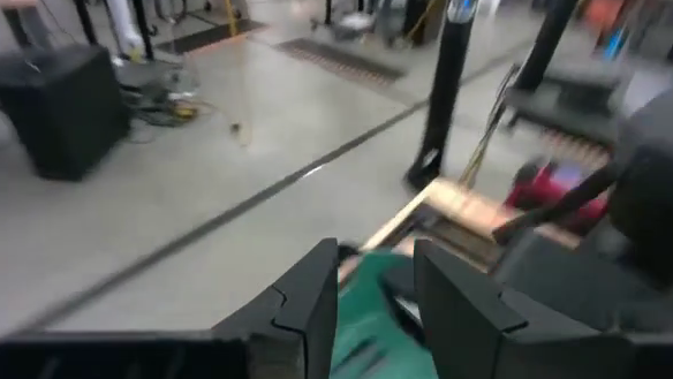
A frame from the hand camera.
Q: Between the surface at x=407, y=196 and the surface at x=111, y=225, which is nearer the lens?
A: surface at x=111, y=225
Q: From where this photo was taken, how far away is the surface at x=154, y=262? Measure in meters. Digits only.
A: 1.68
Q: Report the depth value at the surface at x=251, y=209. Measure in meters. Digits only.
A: 2.00
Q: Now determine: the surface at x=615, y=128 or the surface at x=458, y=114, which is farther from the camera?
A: surface at x=458, y=114
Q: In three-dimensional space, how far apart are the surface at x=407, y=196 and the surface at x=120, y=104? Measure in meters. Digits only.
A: 1.87
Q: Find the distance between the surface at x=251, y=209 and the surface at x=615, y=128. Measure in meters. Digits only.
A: 1.62
